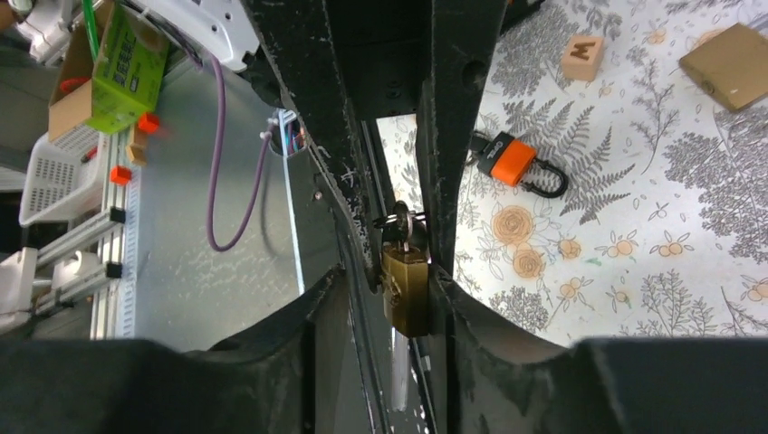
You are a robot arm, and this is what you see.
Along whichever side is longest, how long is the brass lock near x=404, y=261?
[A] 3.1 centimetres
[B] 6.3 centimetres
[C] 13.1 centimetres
[A] 3.1 centimetres
